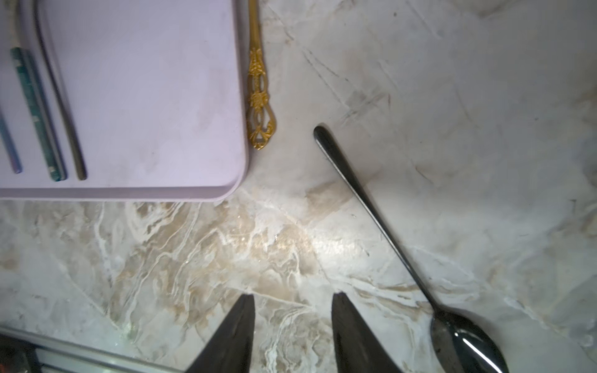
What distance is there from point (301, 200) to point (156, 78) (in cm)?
15.1

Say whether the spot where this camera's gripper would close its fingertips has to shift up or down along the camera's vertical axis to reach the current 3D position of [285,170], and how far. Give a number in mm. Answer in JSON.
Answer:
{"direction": "up", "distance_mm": 62}

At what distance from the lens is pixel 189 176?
183 mm

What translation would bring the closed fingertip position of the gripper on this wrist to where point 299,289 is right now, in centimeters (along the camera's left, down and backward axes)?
(-0.4, 3.4, -8.6)

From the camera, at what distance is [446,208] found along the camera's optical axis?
14.3 cm

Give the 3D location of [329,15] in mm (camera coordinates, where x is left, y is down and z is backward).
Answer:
(-23, -104, -138)

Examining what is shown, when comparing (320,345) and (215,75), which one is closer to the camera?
(215,75)

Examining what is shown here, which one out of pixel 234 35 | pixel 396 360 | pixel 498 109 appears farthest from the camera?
pixel 396 360

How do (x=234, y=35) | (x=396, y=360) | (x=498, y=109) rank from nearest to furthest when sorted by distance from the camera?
(x=498, y=109), (x=234, y=35), (x=396, y=360)

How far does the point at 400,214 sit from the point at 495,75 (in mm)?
95

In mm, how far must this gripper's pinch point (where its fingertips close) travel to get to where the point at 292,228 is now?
79

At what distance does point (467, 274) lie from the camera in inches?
5.80

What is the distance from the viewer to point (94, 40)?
0.179m

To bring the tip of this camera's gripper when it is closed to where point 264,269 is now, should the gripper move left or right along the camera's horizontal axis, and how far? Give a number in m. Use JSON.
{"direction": "left", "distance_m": 0.027}

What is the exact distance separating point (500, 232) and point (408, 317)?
8.5 cm

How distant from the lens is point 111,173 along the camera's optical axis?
7.99 inches

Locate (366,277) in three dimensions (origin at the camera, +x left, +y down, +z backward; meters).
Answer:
(-0.057, 0.068, -0.165)

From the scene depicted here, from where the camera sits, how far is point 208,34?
0.512 feet

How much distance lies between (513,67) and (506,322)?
0.516ft

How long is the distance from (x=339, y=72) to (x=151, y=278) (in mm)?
256

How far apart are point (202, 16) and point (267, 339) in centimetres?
26.1

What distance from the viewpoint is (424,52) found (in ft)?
0.425

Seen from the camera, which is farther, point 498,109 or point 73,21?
point 73,21

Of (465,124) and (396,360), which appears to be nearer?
(465,124)

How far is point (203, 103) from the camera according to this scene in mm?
167

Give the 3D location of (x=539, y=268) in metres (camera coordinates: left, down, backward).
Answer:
(-0.161, 0.051, -0.137)

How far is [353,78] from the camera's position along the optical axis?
5.57 inches
